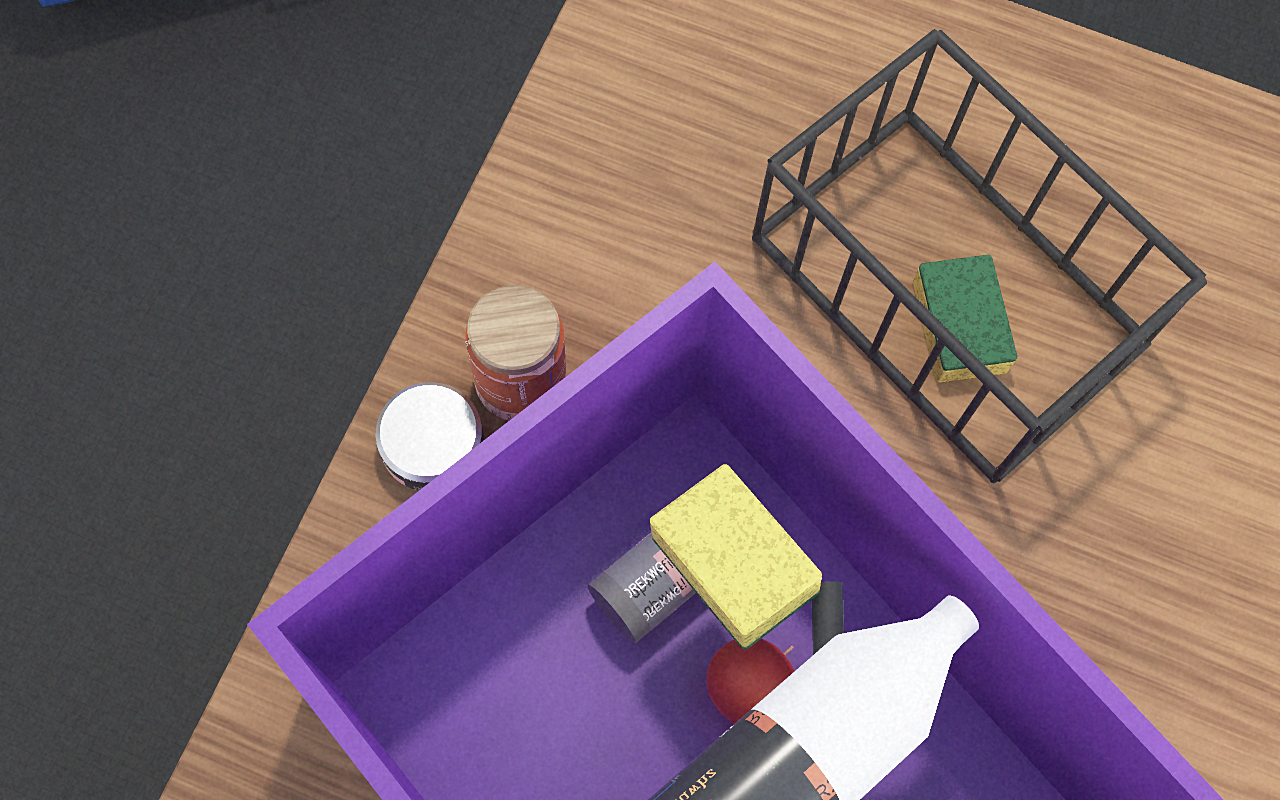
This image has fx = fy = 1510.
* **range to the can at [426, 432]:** 47.6 inches.
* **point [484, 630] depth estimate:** 46.8 inches.
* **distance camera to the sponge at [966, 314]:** 49.5 inches.
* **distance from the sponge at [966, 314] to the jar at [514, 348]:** 15.1 inches.
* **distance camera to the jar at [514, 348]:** 45.1 inches.
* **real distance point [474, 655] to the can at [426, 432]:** 7.1 inches.
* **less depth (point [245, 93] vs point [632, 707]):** Point [632, 707].
